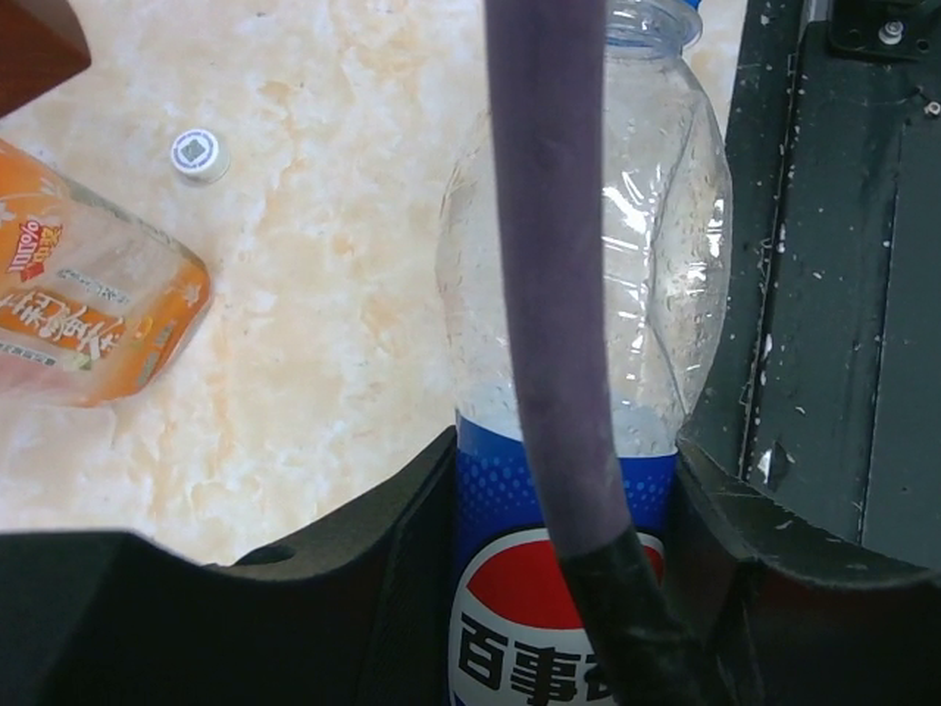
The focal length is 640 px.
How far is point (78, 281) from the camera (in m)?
0.27
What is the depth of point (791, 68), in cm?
39.5
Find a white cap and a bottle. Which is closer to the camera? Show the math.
White cap: at (200, 155), depth ≈ 37.4 cm
Bottle: at (521, 655), depth ≈ 10.3 cm
Compare the depths: 10.3 < 37.4
Closer to the camera: bottle
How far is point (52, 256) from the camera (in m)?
0.25
